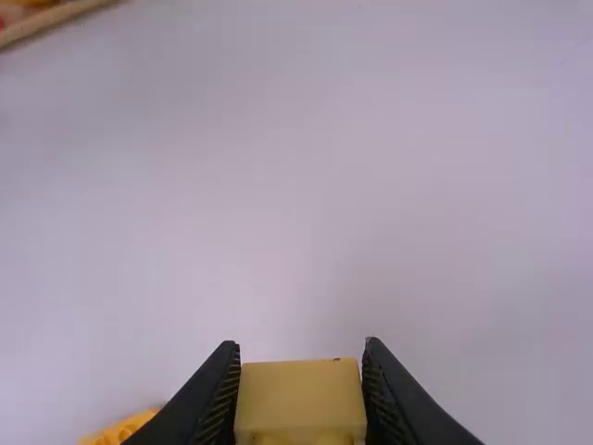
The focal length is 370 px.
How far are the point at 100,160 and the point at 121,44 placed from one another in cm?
10.0

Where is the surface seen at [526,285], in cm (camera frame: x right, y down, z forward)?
(13.6, 3.5, 21.4)

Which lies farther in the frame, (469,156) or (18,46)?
(18,46)

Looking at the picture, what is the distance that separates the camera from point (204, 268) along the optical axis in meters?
0.23

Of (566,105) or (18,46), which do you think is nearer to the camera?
(566,105)

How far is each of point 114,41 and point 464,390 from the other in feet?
1.15

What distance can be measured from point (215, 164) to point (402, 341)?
167 millimetres

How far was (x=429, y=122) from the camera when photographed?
245 millimetres

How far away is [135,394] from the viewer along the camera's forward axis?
0.721ft

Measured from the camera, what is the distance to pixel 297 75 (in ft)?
0.87

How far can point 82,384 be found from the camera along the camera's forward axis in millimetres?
224

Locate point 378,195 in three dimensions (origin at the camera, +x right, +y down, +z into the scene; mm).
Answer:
(52, -21, 236)

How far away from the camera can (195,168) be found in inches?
9.98

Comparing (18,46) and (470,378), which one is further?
(18,46)

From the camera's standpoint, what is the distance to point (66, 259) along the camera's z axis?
0.25 m

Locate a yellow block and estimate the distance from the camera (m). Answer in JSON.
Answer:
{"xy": [301, 394], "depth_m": 0.088}

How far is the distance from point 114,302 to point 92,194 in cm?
8.0

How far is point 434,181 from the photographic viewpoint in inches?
9.25
